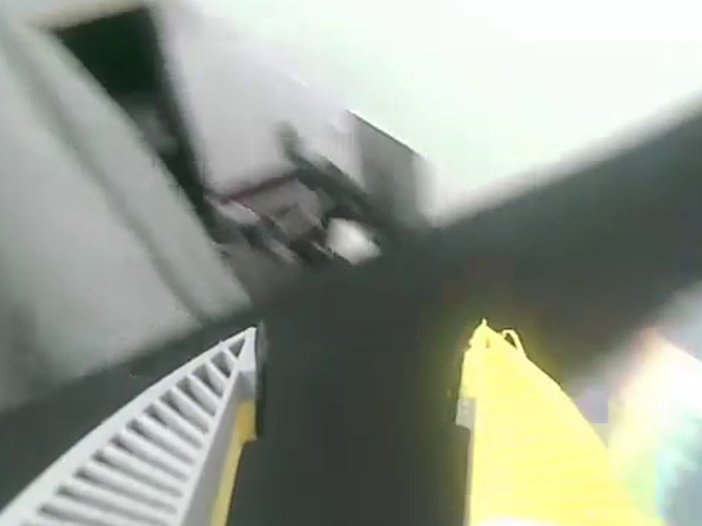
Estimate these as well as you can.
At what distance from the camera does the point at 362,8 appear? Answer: About 48.4 inches
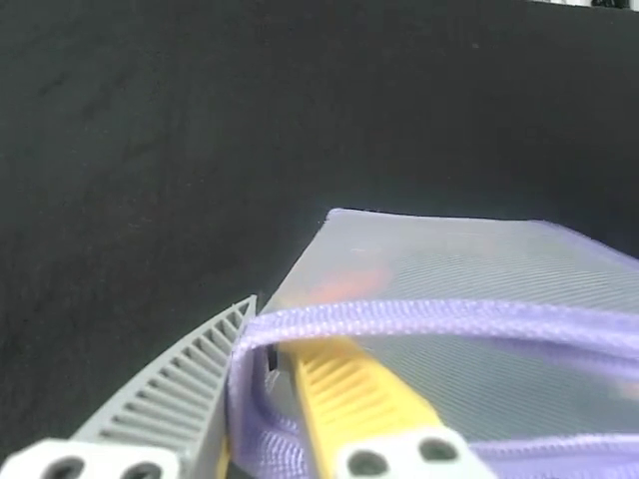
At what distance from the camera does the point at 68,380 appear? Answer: About 10.9 inches
